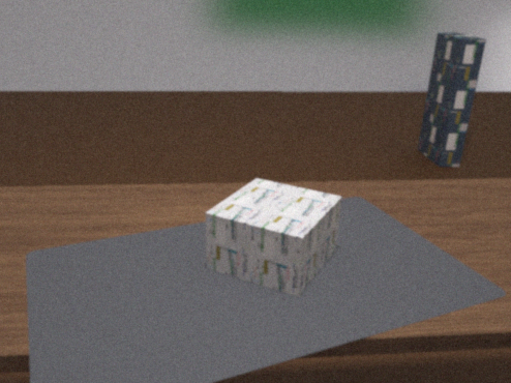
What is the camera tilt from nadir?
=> 67°
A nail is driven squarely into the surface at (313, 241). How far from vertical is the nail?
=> 90°
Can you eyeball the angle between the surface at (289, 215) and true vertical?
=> 90°
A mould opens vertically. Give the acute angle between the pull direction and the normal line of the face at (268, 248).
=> 90°
